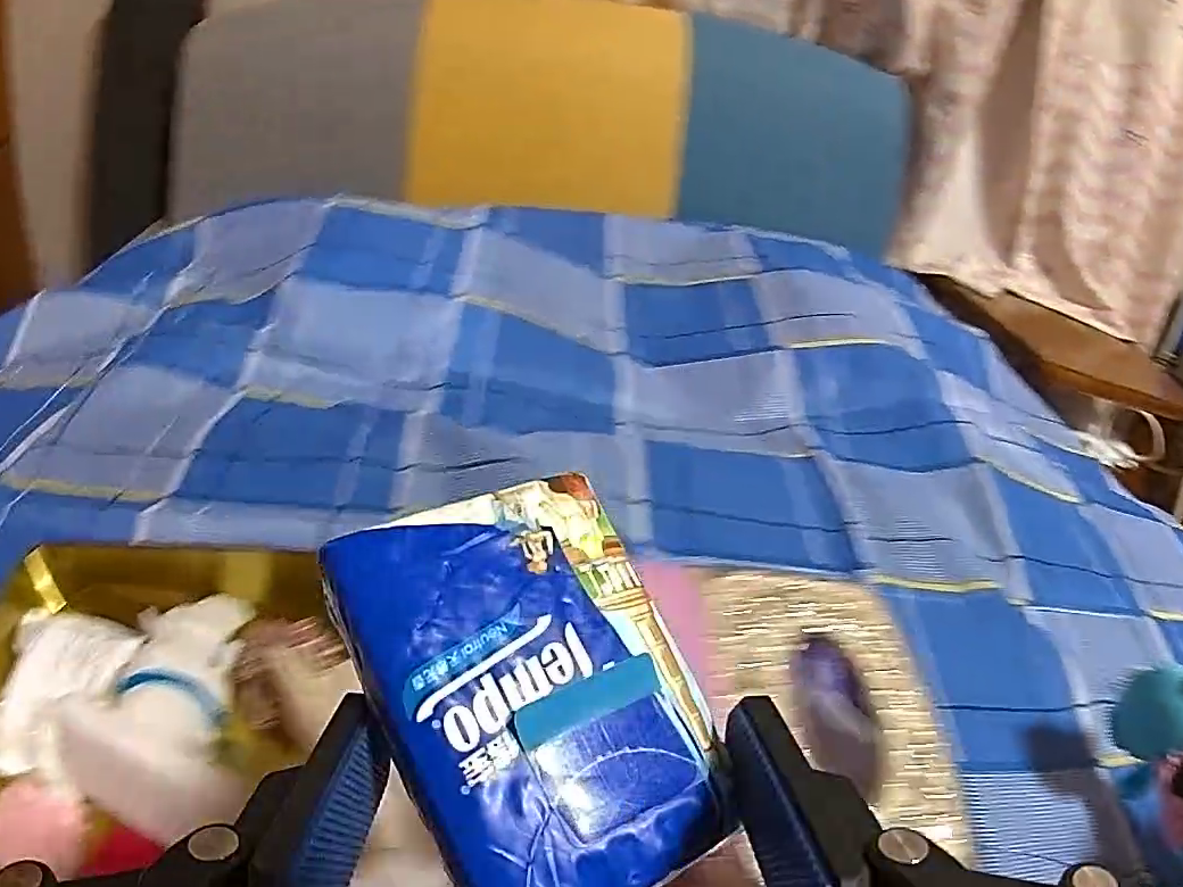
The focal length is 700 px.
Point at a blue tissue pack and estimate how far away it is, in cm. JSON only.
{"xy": [543, 712], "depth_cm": 10.4}
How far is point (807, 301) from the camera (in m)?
0.720
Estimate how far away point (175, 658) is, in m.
0.289
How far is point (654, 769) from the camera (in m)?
0.103
